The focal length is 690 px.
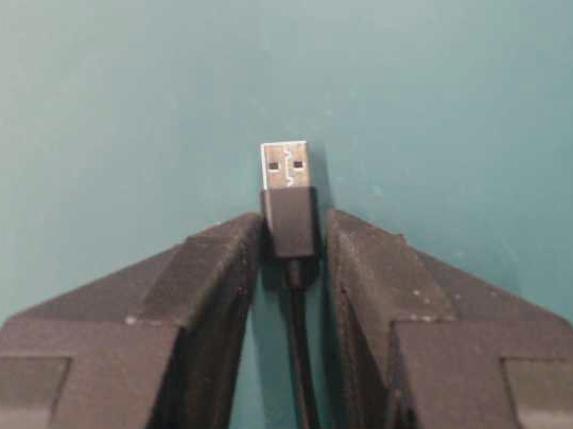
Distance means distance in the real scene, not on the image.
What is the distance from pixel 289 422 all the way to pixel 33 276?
0.217 feet

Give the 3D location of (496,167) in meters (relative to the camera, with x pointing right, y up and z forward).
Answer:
(0.046, 0.010, 0.151)

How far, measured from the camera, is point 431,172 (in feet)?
0.498

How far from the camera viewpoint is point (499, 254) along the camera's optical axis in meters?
0.147

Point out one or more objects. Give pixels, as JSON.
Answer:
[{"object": "USB cable", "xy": [293, 220]}]

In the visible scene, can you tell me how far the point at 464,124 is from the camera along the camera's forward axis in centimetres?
15.3

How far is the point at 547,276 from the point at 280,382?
6.1 centimetres

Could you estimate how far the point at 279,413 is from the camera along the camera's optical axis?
148mm

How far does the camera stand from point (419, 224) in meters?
0.150

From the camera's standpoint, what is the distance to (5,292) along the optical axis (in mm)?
157

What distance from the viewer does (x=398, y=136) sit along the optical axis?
15.4 cm

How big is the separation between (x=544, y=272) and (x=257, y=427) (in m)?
0.070

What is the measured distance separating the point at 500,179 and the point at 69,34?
106mm

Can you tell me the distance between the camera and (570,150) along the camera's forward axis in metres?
0.150

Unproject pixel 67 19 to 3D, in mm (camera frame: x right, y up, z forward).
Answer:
(-53, 47, 168)
